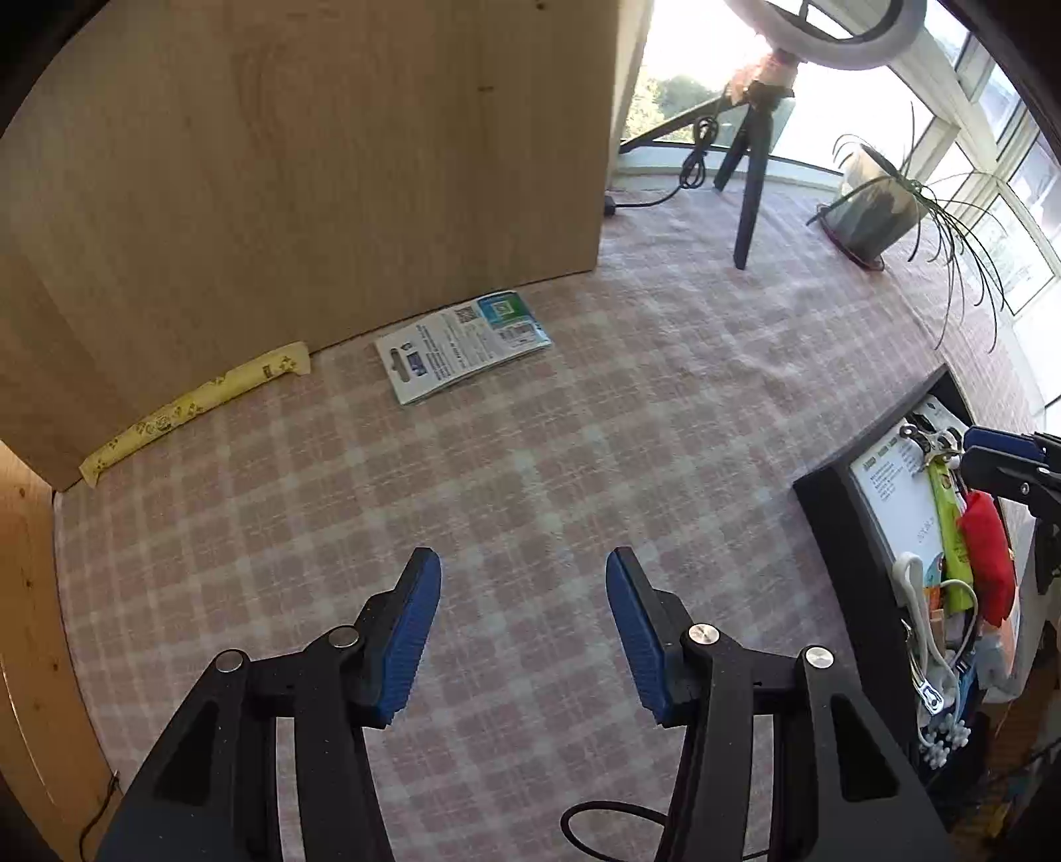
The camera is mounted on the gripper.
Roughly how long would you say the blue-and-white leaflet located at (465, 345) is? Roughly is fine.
11 cm

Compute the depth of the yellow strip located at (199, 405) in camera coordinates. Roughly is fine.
24 cm

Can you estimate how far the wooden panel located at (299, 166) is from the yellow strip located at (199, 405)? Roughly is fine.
19 cm

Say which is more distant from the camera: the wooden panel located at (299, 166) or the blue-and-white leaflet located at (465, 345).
the blue-and-white leaflet

